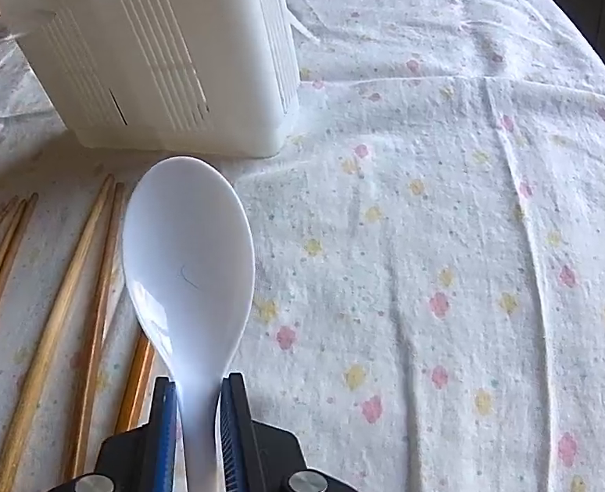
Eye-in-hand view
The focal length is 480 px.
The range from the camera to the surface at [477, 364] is 16.3 cm.
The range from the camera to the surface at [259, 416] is 15.9 cm.
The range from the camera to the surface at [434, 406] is 15.5 cm.
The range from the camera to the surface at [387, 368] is 16.7 cm.
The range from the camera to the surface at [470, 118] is 24.3 cm.
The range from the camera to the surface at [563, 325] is 16.7 cm.
